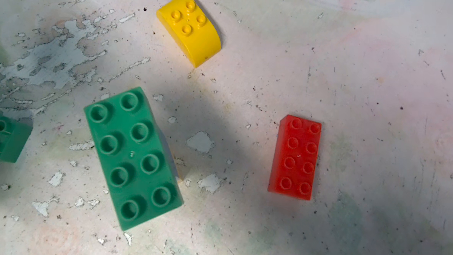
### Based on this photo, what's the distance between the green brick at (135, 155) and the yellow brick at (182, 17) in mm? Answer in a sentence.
The segment joining the green brick at (135, 155) and the yellow brick at (182, 17) has a length of 152 millimetres.

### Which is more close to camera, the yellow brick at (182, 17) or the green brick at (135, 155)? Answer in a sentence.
Between the green brick at (135, 155) and the yellow brick at (182, 17), the nearer to the camera turns out to be the green brick.

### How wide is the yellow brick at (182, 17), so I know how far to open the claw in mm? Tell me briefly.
Edge to edge, the yellow brick at (182, 17) spans 35 millimetres.

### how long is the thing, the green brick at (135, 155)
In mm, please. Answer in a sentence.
At its longest, the green brick at (135, 155) measures roughly 62 millimetres.

